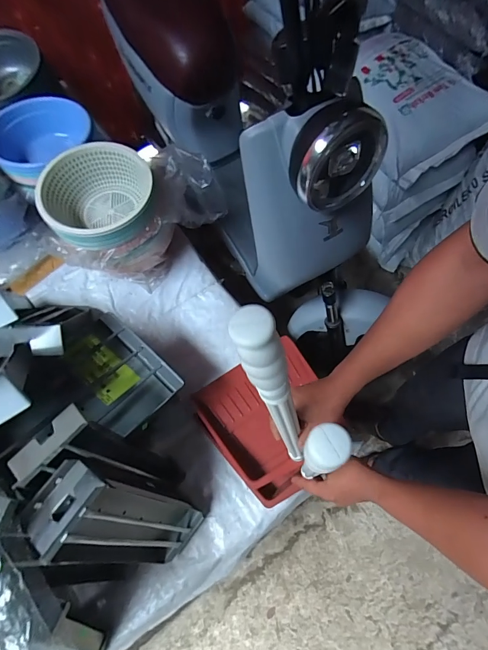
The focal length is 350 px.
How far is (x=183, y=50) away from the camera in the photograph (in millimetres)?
844

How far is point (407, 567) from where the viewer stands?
92.7 centimetres

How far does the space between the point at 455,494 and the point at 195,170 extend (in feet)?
2.73

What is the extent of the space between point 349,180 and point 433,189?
673 millimetres

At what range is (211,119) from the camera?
0.99m

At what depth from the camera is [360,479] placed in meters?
0.44

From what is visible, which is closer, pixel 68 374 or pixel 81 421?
pixel 81 421

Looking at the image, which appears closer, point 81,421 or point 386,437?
point 81,421

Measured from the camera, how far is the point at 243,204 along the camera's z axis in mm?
1103

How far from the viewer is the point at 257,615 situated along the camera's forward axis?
3.108ft

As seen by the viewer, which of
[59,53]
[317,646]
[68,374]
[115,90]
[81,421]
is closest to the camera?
[81,421]

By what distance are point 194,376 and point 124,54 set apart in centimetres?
87.2

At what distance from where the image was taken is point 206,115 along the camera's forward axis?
0.97 m

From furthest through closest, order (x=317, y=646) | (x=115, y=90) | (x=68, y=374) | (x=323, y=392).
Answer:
(x=115, y=90) > (x=317, y=646) > (x=68, y=374) > (x=323, y=392)

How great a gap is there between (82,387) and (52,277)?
16.27 inches

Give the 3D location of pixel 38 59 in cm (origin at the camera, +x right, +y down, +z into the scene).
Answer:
(-52.2, -68.8, 106.6)

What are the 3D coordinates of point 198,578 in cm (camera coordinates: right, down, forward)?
(-8.7, 51.1, 68.3)

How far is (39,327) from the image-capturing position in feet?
2.07

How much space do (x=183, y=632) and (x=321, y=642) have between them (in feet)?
1.28

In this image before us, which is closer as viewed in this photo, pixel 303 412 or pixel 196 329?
pixel 303 412

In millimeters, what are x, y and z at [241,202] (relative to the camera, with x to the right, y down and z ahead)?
(4, -361, 1105)

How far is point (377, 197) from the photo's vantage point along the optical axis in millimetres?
1062

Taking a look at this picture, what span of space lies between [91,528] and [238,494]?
299 millimetres
